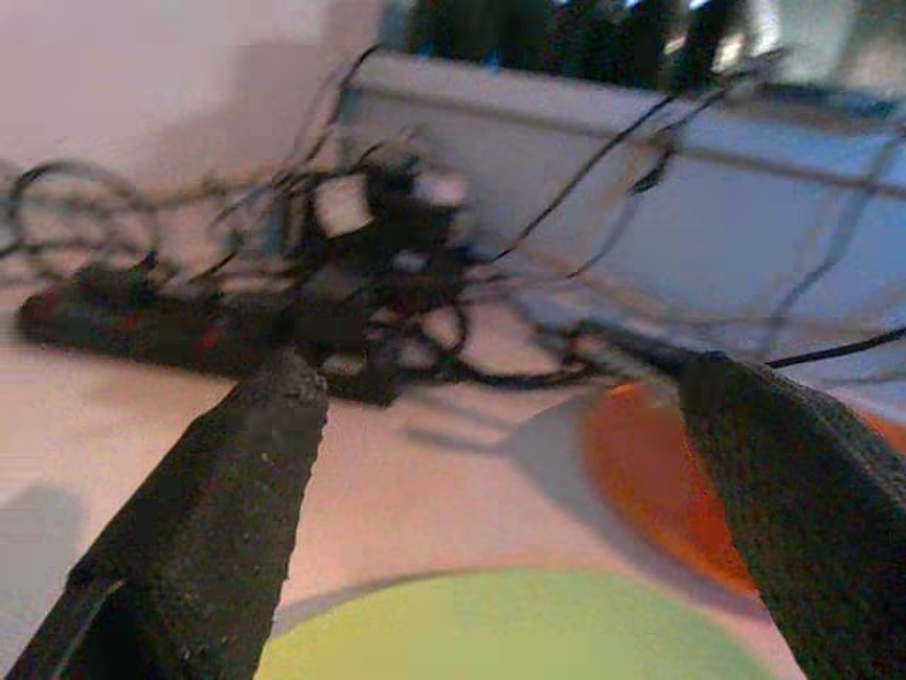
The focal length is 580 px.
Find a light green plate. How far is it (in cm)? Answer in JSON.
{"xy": [432, 648], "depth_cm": 20.3}
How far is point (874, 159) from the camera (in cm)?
41.8
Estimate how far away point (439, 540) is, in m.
0.274
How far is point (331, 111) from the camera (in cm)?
65.5
